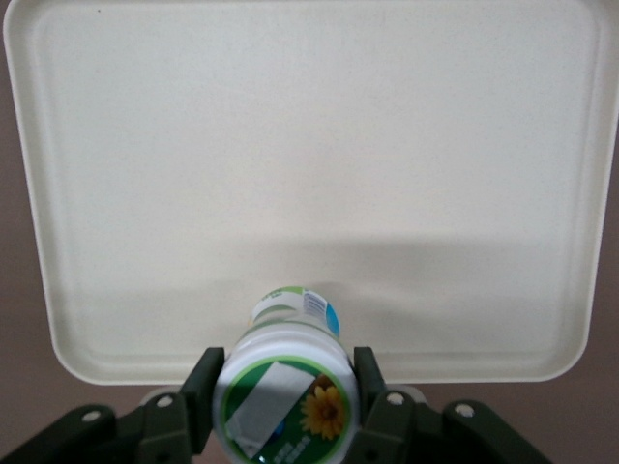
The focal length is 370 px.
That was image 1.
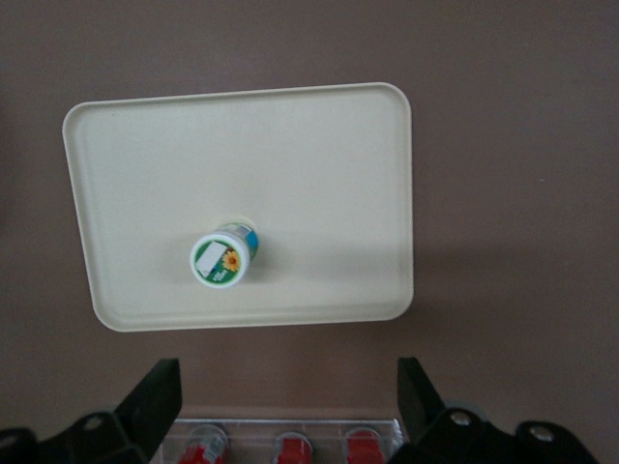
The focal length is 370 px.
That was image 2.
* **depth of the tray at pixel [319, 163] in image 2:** 0.419 metres
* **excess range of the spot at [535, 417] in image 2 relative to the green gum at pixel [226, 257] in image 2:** 0.123 metres
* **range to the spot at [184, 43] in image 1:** 0.239 metres
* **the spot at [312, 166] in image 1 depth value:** 0.253 metres
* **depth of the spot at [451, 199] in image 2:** 0.426 metres
